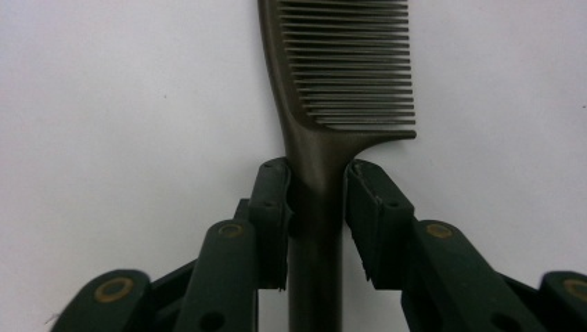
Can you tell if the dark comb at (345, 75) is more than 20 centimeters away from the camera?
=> No.
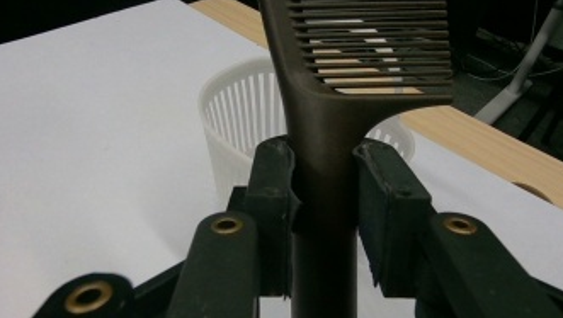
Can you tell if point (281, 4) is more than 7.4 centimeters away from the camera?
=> Yes.
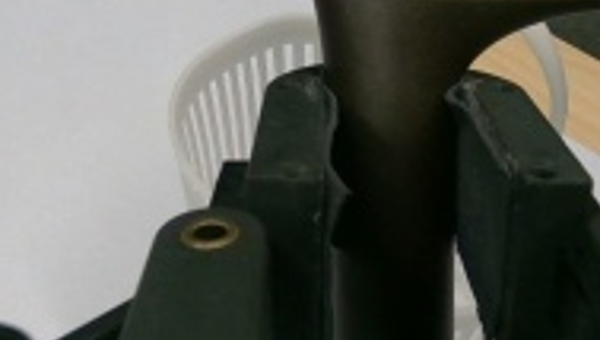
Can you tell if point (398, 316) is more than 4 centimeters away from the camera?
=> Yes.
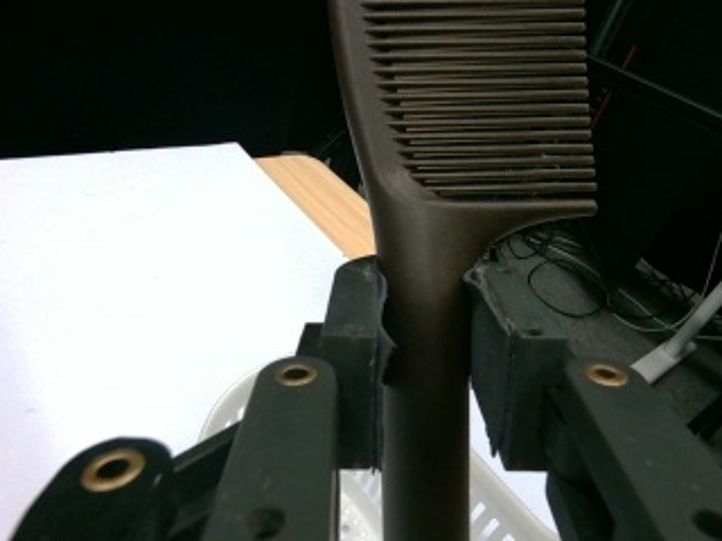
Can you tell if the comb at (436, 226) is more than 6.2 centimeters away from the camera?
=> Yes.
